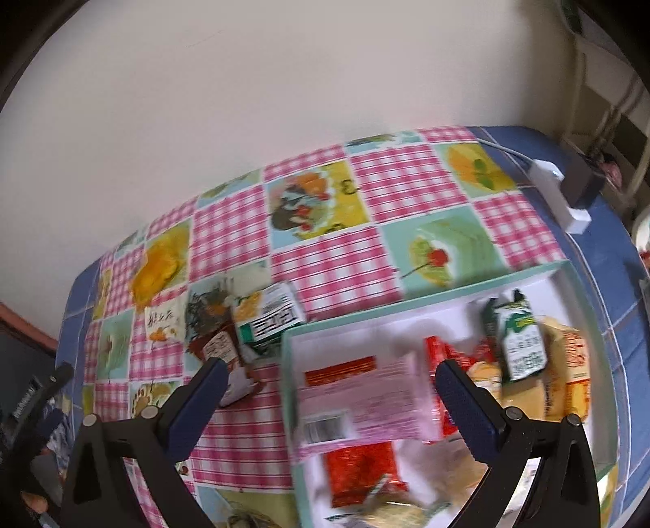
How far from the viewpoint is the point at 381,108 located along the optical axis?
29.9 cm

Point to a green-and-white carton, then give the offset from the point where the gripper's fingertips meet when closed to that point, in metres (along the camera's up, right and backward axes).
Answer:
[518, 341], offset (-0.008, 0.150, -0.025)

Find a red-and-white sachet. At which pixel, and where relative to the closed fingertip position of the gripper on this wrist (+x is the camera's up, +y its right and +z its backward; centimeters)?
(222, 349), offset (-2.4, -10.3, -8.8)

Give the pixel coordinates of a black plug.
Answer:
(569,195)

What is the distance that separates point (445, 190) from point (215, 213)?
32.2cm

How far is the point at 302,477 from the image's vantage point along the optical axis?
15.9 cm

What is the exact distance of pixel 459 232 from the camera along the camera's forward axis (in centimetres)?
24.4

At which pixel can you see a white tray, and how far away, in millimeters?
(447,305), 208 millimeters

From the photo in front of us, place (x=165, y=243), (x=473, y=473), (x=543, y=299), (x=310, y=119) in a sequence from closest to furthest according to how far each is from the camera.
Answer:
(x=473, y=473) < (x=543, y=299) < (x=310, y=119) < (x=165, y=243)

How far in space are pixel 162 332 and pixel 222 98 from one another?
1.040 ft

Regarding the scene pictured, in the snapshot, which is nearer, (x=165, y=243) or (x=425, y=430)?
(x=425, y=430)

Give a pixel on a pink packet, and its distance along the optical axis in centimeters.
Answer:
(366, 406), 13.6 centimeters

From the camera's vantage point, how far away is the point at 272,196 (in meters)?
0.32

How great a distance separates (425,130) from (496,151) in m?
0.12

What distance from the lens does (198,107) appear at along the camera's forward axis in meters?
0.24

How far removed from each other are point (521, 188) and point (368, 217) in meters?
0.23

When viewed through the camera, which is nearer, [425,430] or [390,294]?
[425,430]

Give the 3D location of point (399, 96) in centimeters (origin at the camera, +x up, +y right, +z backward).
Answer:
(28.3, 10.5, -28.3)

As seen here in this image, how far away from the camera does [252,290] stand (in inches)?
10.60

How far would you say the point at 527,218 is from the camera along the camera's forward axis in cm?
23.0

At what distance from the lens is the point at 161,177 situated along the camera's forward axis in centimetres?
32.0

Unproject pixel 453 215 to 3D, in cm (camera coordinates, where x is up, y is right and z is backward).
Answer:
(8.1, 14.4, -25.5)

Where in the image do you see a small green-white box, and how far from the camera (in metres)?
(272, 321), 0.216 metres
